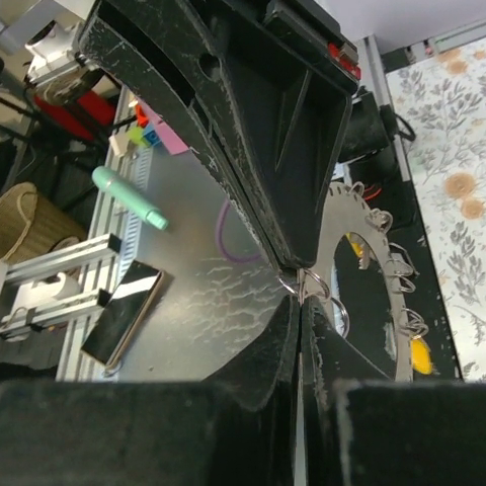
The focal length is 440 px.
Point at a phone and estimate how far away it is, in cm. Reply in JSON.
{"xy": [134, 298], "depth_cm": 68.0}
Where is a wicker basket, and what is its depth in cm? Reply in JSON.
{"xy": [26, 227], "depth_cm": 183.4}
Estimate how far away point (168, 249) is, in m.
0.720
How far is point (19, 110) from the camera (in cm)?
232.8
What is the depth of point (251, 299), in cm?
60.8
